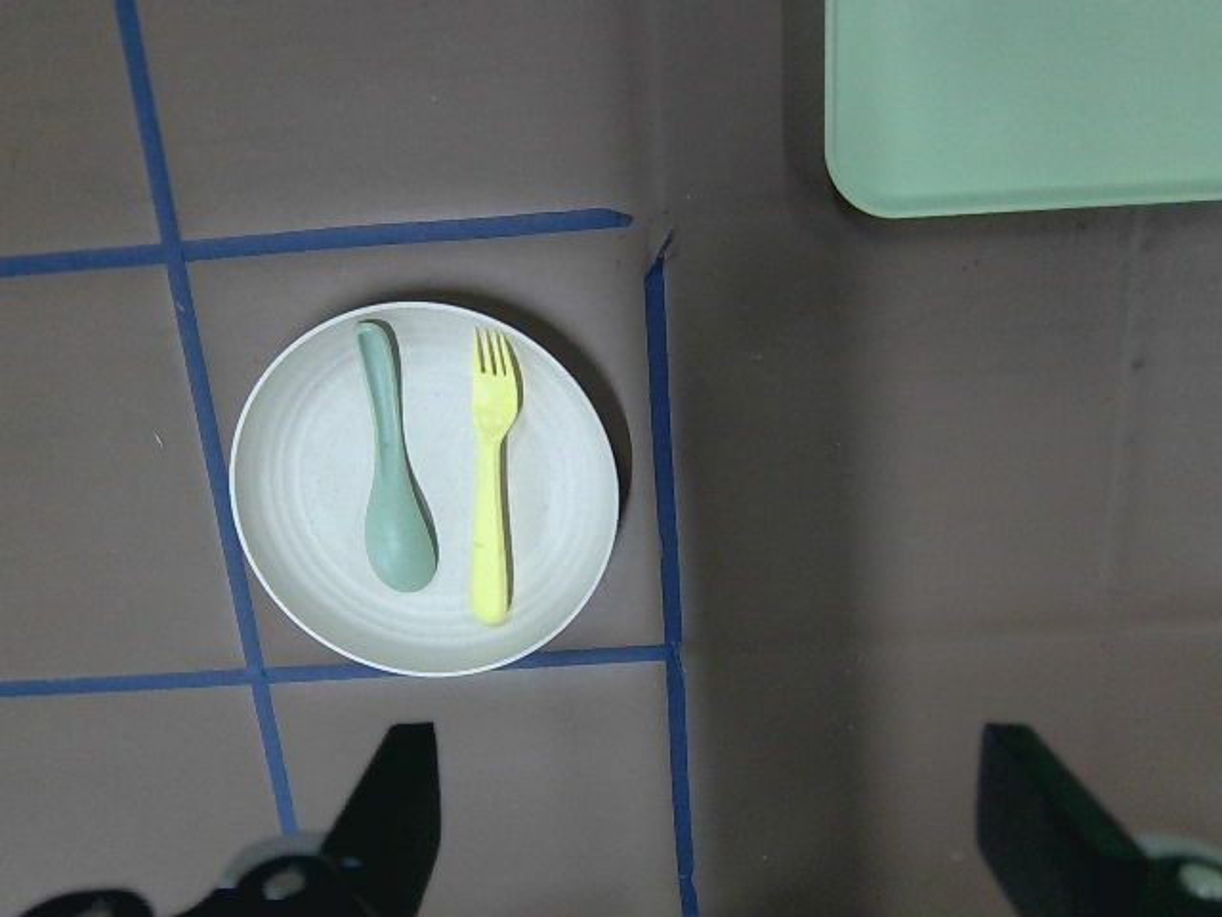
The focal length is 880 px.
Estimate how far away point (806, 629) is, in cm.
49.8
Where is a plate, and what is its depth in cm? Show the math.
Position in the image: (302, 440)
Edges: (231, 489), (617, 489)
Apparent span = 617 - 231 = 386 px
Actual span ≈ 20.3 cm
Distance from the camera = focal length × actual span / apparent span = 880 × 20.3 / 386 = 46.3 cm
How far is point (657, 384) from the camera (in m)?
0.46
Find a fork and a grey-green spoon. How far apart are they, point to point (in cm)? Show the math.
Fork: pixel (493, 373), depth ≈ 45.4 cm
Grey-green spoon: pixel (401, 545), depth ≈ 47.6 cm
Offset in the image plane ≈ 10.5 cm
Depth offset = 47.6 - 45.4 = 2.2 cm
Straight-line distance = √(offset in the image plane² + depth offset²) = √(10.5² + 2.2²) = 10.7 cm
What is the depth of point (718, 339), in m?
0.46
